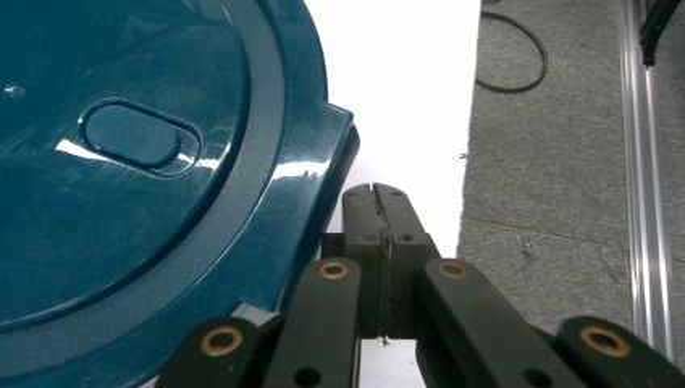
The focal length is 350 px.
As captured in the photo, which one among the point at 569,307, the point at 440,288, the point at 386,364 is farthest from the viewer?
the point at 569,307

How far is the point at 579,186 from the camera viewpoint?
35.87 inches

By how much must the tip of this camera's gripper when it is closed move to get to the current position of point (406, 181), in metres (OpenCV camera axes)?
(0.023, -0.012, 0.059)

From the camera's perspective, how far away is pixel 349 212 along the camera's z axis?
93mm

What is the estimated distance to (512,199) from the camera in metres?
0.887

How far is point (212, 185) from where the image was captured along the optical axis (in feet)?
0.281

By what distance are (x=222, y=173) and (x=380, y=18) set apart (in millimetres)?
146

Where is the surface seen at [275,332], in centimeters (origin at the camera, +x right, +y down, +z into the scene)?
(-1.2, 2.5, 6.2)

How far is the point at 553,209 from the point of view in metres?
0.888

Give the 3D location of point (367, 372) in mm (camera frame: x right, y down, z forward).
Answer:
(11, 76, 148)

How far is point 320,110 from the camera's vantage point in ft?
0.294

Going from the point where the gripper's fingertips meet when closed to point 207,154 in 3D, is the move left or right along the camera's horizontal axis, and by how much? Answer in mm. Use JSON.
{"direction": "left", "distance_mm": 42}

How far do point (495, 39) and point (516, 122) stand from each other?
267 mm

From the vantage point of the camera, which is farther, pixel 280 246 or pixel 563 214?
pixel 563 214

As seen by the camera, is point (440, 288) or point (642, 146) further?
point (642, 146)

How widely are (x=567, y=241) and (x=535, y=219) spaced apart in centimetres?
9.4

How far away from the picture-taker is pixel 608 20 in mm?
1081

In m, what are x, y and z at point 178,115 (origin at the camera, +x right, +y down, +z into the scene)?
(-0.043, -0.020, 0.091)

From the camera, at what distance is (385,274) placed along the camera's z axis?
0.079m

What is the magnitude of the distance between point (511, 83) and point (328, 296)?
108.6 centimetres

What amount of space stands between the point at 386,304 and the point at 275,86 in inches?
2.44

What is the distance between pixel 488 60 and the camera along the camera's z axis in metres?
0.996

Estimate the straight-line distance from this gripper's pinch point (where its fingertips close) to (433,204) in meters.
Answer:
0.067

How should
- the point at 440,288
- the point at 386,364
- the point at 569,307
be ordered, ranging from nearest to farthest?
the point at 440,288
the point at 386,364
the point at 569,307

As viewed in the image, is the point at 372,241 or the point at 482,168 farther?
the point at 482,168

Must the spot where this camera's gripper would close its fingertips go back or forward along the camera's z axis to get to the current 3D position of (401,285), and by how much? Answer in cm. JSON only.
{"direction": "back", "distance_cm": 3.5}

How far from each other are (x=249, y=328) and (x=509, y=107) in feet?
3.456
